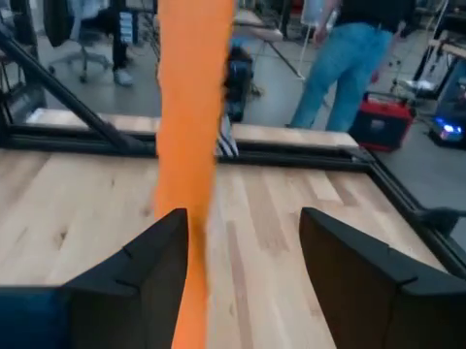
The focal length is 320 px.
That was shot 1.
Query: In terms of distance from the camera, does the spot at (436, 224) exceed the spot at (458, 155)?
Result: Nope.
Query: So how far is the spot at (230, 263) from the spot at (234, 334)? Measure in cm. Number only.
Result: 9.6
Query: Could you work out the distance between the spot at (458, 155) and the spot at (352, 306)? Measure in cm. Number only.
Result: 325.7
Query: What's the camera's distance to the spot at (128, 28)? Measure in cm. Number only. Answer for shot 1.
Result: 195.4
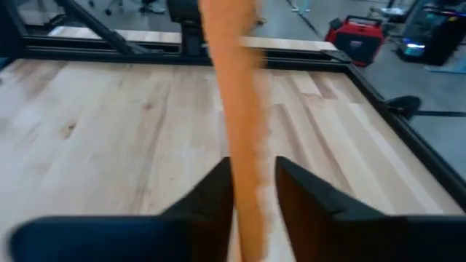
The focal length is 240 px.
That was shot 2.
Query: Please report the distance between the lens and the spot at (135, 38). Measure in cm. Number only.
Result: 59.8
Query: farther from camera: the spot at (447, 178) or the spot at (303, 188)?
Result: spot at (447, 178)
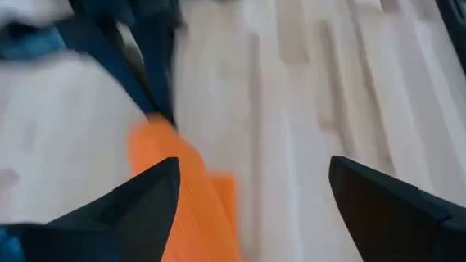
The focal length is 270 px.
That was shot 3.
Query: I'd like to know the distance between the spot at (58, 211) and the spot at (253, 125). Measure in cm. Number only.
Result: 23.9
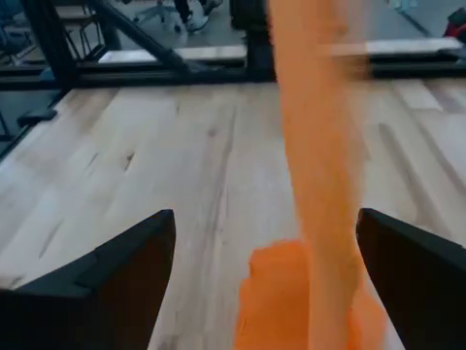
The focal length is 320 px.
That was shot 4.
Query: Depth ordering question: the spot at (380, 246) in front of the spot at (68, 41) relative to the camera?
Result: Yep.
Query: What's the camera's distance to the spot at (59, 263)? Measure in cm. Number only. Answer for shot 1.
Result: 36.7
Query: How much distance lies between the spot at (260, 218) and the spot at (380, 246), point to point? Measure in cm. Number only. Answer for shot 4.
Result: 23.6
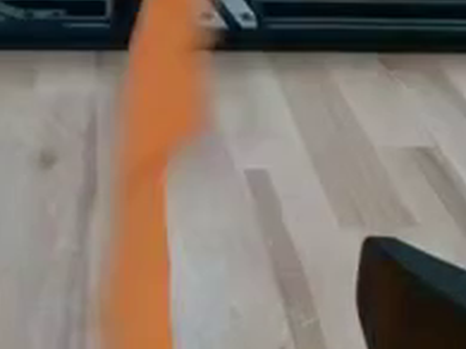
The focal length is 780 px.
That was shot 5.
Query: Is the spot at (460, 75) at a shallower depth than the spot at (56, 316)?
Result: Nope.
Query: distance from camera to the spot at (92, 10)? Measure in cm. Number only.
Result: 62.6
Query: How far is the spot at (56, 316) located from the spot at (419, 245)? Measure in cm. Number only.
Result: 19.8
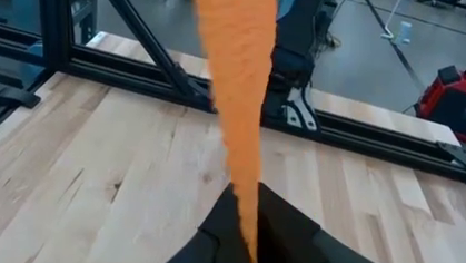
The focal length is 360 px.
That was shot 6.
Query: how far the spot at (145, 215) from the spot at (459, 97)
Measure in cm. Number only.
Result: 238.6
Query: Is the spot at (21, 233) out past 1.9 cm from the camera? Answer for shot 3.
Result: Yep.
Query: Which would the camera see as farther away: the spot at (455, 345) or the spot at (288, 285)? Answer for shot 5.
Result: spot at (288, 285)
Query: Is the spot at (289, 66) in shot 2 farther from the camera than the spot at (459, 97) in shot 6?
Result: Nope.
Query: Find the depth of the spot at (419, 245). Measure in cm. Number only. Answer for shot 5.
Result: 43.5
